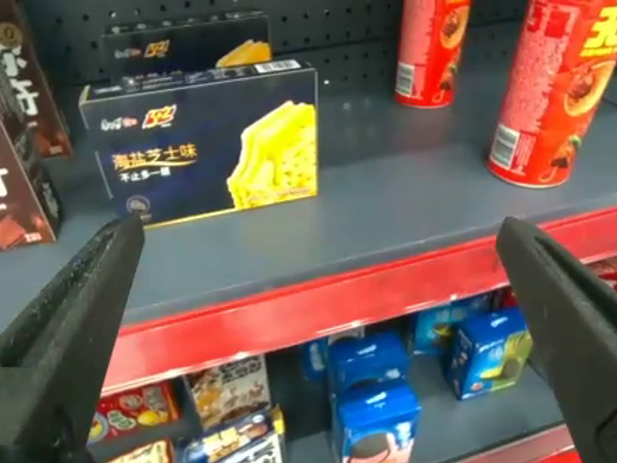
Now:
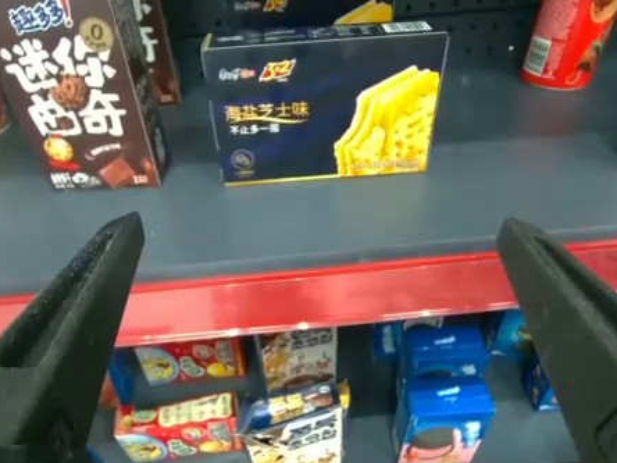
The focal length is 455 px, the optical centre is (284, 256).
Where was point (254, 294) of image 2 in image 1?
[164, 338]
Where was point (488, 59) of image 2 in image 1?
[364, 85]
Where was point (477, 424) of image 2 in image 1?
[407, 425]
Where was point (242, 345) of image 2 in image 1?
[171, 388]
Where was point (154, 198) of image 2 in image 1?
[52, 253]
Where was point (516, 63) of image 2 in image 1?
[389, 87]
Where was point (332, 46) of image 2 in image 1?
[209, 90]
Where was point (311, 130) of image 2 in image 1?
[202, 169]
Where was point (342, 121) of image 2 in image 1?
[230, 158]
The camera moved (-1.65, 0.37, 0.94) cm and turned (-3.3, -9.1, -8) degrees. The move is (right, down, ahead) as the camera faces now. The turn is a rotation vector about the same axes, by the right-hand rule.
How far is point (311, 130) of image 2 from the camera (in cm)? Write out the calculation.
Match in image 1: (202, 169)
Lens distortion: small
Corrected for the turn = (202, 169) rotated by (3.3, 9.1, 8) degrees = (289, 137)
Disparity in x = 289 − 311 = -22 px
Pixels from centre = 289 − 284 = 5 px
Depth = (focal length × move right − pixels from centre × move ahead) ÷ disparity = (455 × (-1.65) − 5 × 0.94) ÷ (-22) = (-750.75 − 4.7) ÷ (-22) = -755.45 ÷ (-22) = 34.3 cm
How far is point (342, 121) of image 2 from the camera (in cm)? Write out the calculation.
Match in image 1: (230, 158)
Lens distortion: small
Corrected for the turn = (230, 158) rotated by (3.3, 9.1, 8) degrees = (318, 129)
Disparity in x = 318 − 342 = -24 px
Pixels from centre = 318 − 284 = 34 px
Depth = (focal length × move right − pixels from centre × move ahead) ÷ disparity = (455 × (-1.65) − 34 × 0.94) ÷ (-24) = (-750.75 − 31.96) ÷ (-24) = -782.71 ÷ (-24) = 32.6 cm
